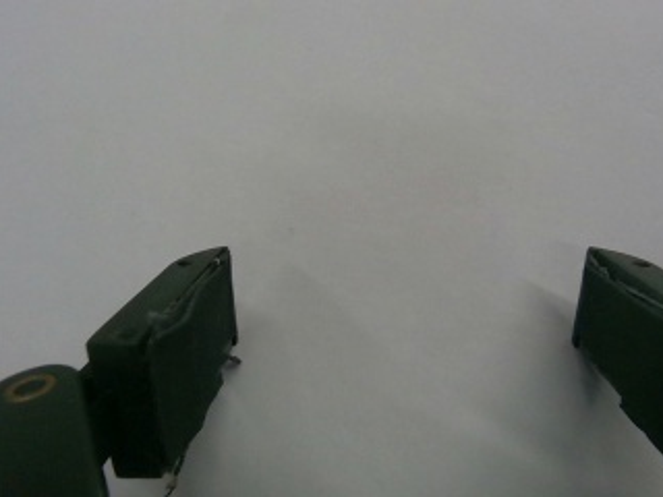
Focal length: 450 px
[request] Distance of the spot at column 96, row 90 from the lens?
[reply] 15.1 cm
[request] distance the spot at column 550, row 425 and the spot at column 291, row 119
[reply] 10.9 cm
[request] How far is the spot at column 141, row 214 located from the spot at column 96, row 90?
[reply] 5.5 cm
